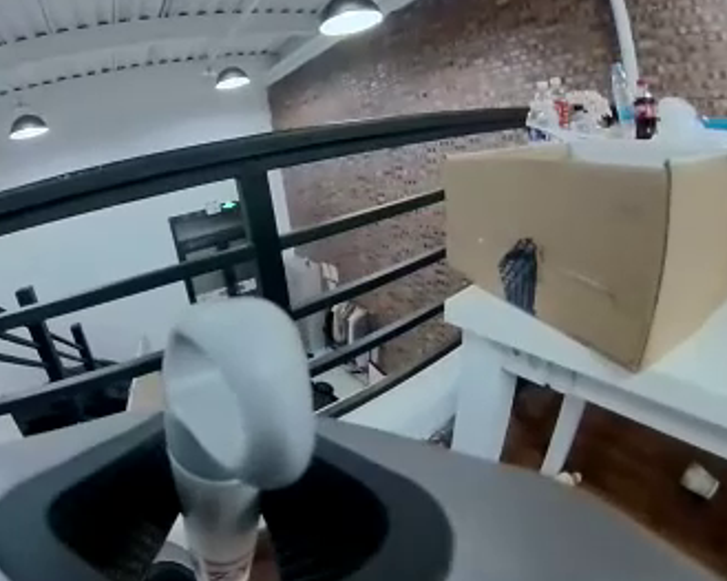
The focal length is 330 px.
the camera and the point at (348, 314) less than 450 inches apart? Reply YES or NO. YES
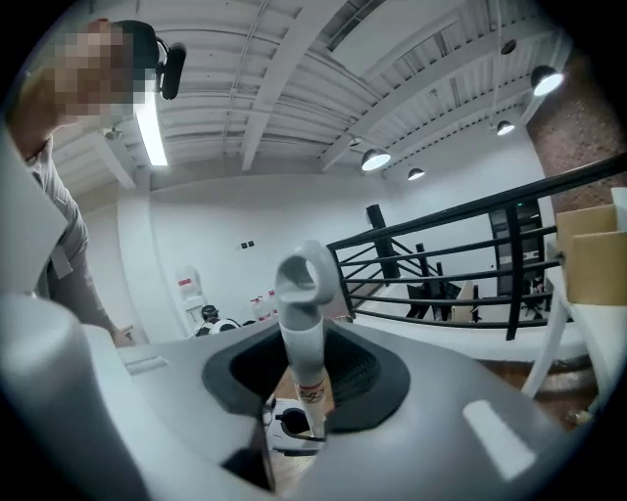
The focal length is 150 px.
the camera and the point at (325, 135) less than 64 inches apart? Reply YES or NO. NO
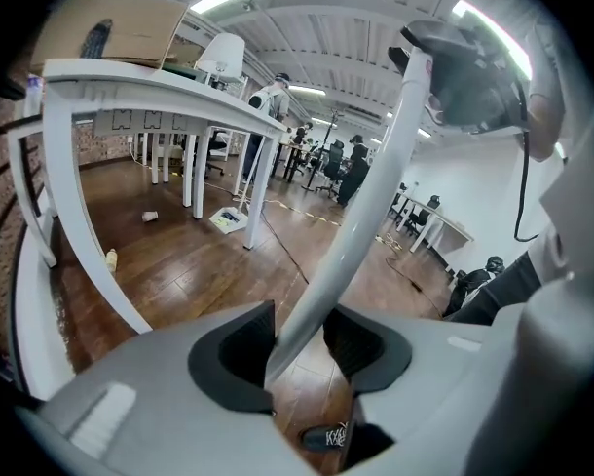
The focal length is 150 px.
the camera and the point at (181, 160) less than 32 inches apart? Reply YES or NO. NO
